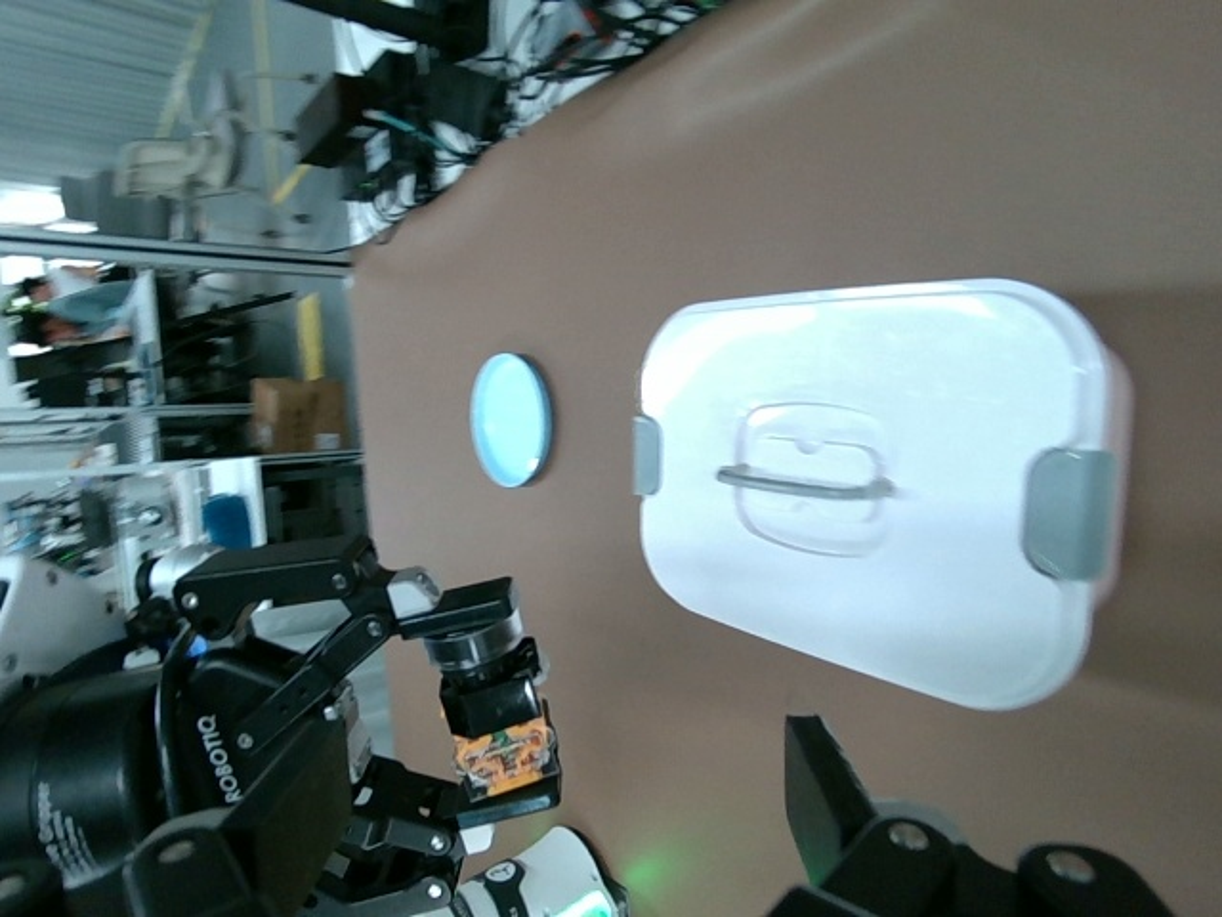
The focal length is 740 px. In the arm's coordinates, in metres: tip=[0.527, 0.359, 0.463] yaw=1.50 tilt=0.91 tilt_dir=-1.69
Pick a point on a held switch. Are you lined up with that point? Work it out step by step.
Held switch: pixel (501, 734)
Where the gripper would land if lowered vertically: (1104, 544)
Gap right in the picture ≈ -0.099 m
Gap up in the picture ≈ -0.048 m
Picture right, in the arm's axes = (cos(yaw), sin(yaw)) = (cos(1.50), sin(1.50)) = (0.071, 0.997)
Picture up, in the arm's axes = (-sin(yaw), cos(yaw)) = (-0.997, 0.071)
Move = gap right * picture right + gap up * picture up = -0.099 * (0.071, 0.997) + (-0.048) * (-0.997, 0.071) = (0.041, -0.102) m
New position = tip + move = (0.527, 0.359) + (0.041, -0.102) = (0.568, 0.257) m
Distance to move = sqrt(0.041^2 + (-0.102)^2) = 0.110 m
Lined up (within 0.02 m)? 0.110 >= 0.02, so no
